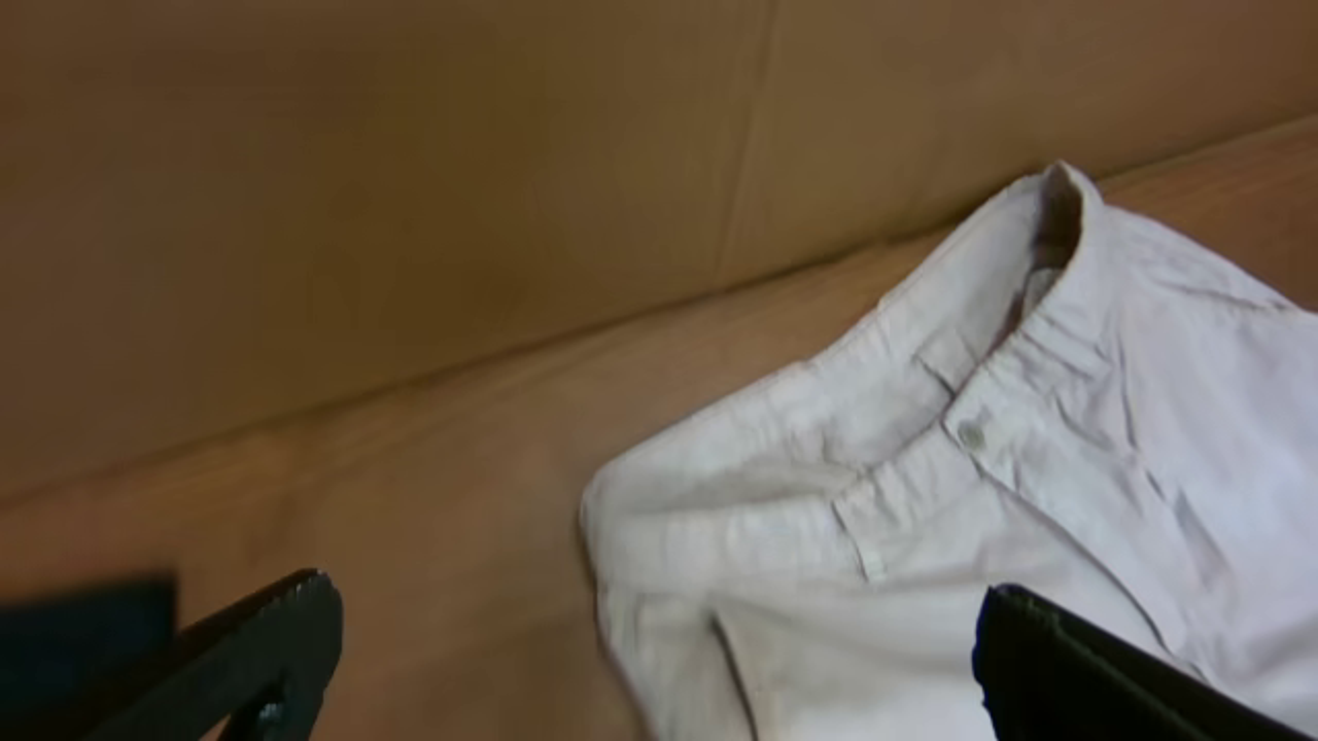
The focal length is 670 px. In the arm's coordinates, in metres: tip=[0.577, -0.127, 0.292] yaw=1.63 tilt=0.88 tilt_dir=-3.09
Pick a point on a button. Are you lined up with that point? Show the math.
Button: at (968, 435)
Going straight down, the gripper lands at: (651, 658)
Offset right in the image: about 0.197 m
Offset up in the image: about 0.132 m
Image right, in the arm's axes = (cos(yaw), sin(yaw)) = (cos(1.63), sin(1.63)) = (-0.059, 0.998)
Image up, in the arm's axes = (-sin(yaw), cos(yaw)) = (-0.998, -0.059)
Move = offset right * image right + offset up * image up = 0.197 * (-0.059, 0.998) + 0.132 * (-0.998, -0.059) = (-0.143, 0.189) m
New position = tip + move = (0.577, -0.127) + (-0.143, 0.189) = (0.434, 0.062) m
Length of the move = sqrt((-0.143)^2 + 0.189^2) = 0.237 m
Lined up (within 0.02 m)? 0.237 >= 0.02, so no
